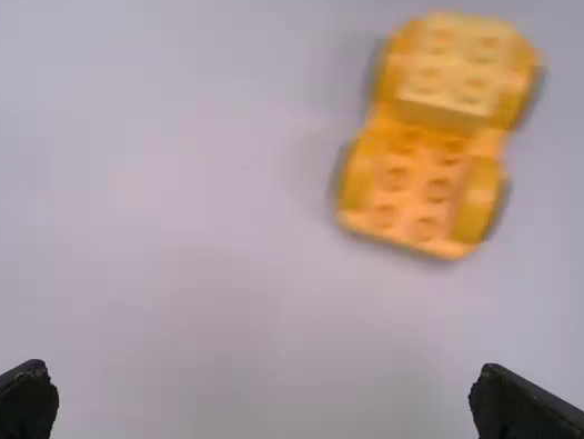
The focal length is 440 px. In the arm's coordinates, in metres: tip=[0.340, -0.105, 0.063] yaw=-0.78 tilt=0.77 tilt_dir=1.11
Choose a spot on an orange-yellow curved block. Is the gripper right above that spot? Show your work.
Orange-yellow curved block: at (423, 176)
Spot straight below the gripper: (328, 367)
Gap right in the image ≈ 0.045 m
Gap up in the image ≈ 0.074 m
Image right, in the arm's axes = (cos(yaw), sin(yaw)) = (cos(-0.78), sin(-0.78)) = (0.711, -0.703)
Image up, in the arm's axes = (-sin(yaw), cos(yaw)) = (0.703, 0.711)
Move = gap right × image right + gap up × image up = 0.045 × (0.711, -0.703) + 0.074 × (0.703, 0.711) = (0.084, 0.021) m
New position = tip + move = (0.340, -0.105) + (0.084, 0.021) = (0.424, -0.084) m
Distance to move = √(0.084² + 0.021²) = 0.087 m
Lined up (within 0.02 m)? 0.087 ≥ 0.02, so no
